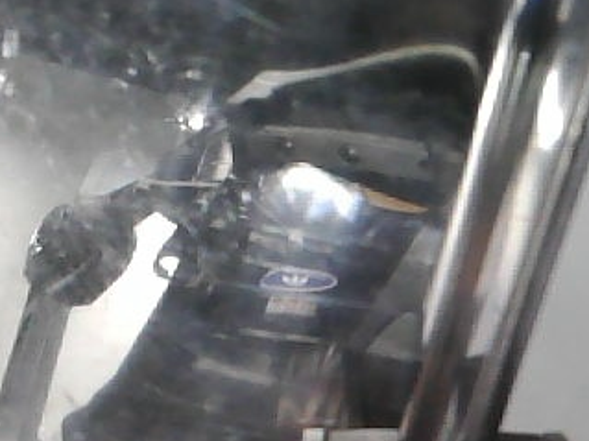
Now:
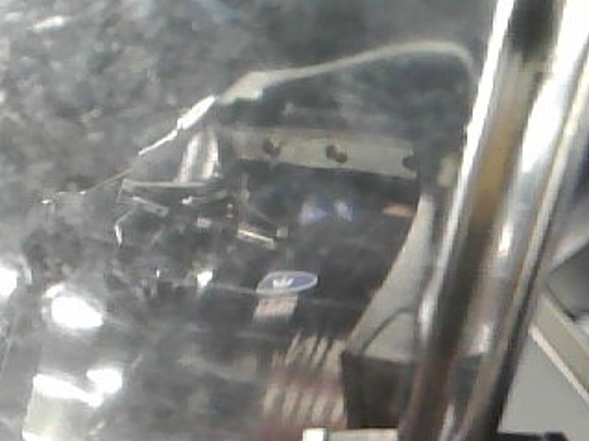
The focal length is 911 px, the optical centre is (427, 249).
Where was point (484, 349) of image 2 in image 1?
[486, 349]
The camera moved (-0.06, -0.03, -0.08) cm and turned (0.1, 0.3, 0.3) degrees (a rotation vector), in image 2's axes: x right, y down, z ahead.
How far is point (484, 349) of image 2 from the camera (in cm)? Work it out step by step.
In image 1: (486, 349)
Lens distortion: small
Corrected for the turn = (486, 349) rotated by (-0.1, -0.3, -0.3) degrees = (482, 350)
Shift in x = 482 − 484 = -2 px, too small to triangulate
Depth by eye ≈ 11.0 cm
